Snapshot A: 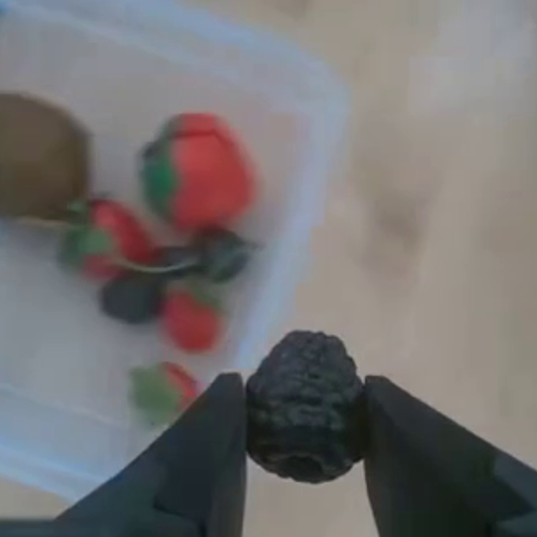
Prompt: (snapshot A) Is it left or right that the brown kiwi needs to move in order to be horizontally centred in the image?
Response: right

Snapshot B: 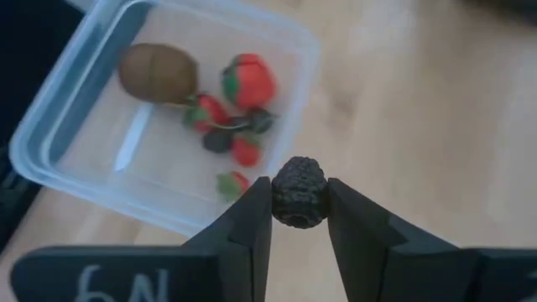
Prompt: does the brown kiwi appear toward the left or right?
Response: left

